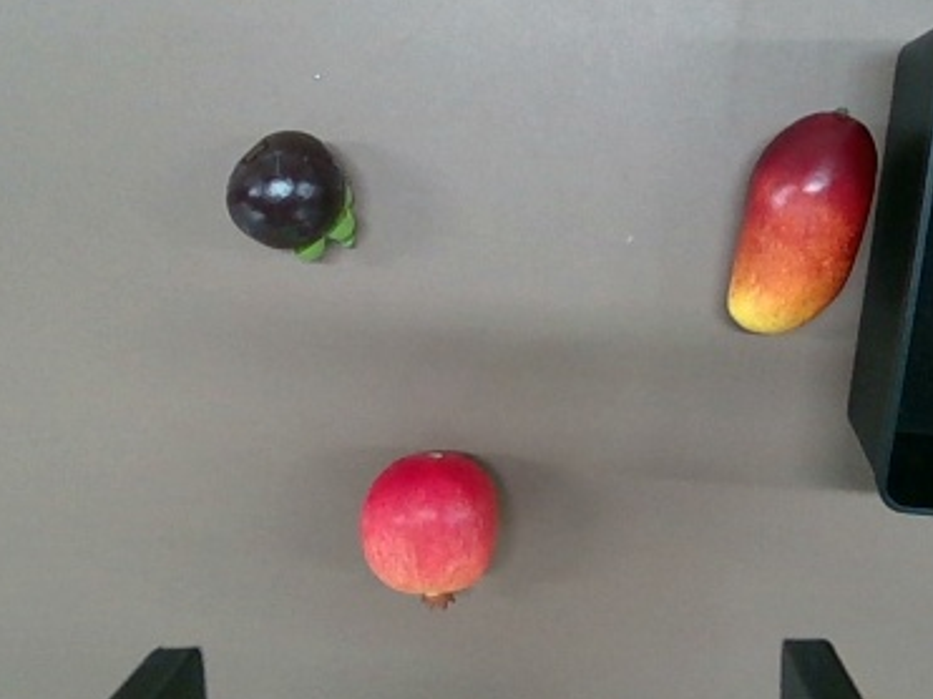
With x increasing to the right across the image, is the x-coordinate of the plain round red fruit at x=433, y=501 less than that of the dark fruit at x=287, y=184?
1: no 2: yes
1
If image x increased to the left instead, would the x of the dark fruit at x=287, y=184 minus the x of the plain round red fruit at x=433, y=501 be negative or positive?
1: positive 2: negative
1
